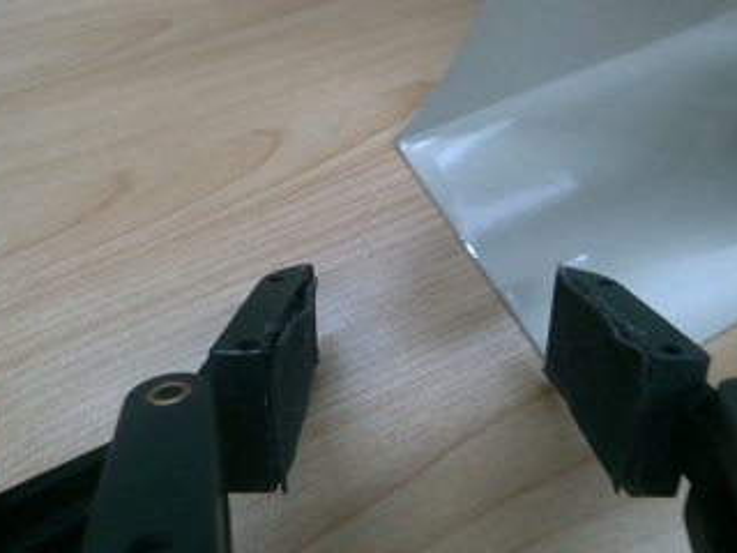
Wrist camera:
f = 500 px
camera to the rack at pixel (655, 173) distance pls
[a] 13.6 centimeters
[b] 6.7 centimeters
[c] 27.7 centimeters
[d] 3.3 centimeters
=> a
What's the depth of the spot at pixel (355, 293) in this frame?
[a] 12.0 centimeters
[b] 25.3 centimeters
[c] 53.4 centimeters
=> a
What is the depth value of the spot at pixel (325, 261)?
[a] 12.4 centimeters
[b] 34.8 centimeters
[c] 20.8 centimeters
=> a
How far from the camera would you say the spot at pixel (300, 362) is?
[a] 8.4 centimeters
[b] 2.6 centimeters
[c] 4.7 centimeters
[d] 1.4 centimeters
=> a
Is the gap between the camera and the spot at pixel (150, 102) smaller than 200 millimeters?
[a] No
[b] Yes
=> b
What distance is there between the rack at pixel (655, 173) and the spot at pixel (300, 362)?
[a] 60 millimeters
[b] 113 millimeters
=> b
